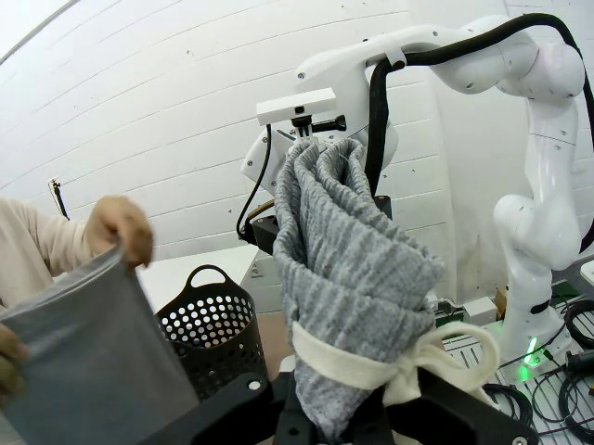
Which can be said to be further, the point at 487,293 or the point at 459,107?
the point at 487,293

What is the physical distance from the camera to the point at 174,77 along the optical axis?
5.303ft

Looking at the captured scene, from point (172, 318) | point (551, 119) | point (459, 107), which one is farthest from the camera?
point (459, 107)

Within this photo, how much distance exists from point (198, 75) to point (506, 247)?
1.624 metres

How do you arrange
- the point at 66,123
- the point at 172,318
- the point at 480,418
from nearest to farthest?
1. the point at 480,418
2. the point at 172,318
3. the point at 66,123

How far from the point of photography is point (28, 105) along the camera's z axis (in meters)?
1.659

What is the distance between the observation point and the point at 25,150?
1768 millimetres

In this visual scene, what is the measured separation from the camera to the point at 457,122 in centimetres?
150.1

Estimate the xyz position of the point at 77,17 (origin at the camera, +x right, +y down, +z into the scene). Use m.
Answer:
(-1.348, -1.299, 1.459)

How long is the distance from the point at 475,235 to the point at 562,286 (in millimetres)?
633

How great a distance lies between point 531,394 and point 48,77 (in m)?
2.736

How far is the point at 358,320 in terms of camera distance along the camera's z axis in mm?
78

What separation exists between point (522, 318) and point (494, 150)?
121.2cm

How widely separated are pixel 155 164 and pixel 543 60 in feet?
5.986

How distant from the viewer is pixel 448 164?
158.0 centimetres

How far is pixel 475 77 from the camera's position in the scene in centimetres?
42.5

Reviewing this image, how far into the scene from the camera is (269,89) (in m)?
1.628

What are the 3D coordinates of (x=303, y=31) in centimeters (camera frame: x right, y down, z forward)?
(4.4, -100.7, 152.3)

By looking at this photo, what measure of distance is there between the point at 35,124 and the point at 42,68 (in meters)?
0.390

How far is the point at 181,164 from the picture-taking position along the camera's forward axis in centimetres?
175.9

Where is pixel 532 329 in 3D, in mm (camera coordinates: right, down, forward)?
(539, 234, 605)

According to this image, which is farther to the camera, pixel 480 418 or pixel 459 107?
pixel 459 107

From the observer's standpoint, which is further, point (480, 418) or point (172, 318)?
point (172, 318)
